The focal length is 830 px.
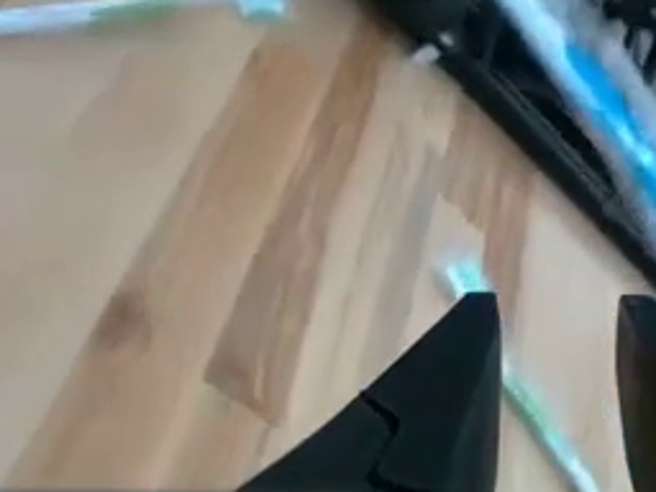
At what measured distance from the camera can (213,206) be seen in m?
0.358

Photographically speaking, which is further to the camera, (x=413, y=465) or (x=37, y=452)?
(x=37, y=452)

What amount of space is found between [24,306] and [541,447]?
278 millimetres

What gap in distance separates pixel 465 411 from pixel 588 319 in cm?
49.6

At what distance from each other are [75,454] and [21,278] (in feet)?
0.193

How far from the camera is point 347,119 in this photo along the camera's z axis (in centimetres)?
44.4

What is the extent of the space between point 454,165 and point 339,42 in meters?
0.101

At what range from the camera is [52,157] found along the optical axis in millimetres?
315

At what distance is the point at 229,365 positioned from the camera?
33.2 centimetres

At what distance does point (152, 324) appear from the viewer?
0.316 metres

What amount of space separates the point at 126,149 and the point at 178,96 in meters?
0.041

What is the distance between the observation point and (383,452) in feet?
0.216

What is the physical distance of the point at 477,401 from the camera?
76 mm

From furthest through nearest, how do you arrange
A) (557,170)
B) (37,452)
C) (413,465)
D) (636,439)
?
(557,170)
(37,452)
(636,439)
(413,465)

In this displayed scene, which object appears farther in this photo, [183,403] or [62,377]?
[183,403]

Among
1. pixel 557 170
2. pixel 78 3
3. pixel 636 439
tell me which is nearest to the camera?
pixel 636 439

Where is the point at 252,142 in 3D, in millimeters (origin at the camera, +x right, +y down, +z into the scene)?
(-33, -48, 388)

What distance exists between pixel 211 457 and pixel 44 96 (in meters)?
0.144

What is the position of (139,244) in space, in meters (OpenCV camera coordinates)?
(-0.067, -0.001, 0.325)

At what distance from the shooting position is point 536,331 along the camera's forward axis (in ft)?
1.607

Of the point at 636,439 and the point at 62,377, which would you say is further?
the point at 62,377

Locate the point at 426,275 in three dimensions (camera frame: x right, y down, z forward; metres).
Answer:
(0.053, 0.015, 0.438)

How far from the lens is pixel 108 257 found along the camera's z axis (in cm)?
31.5
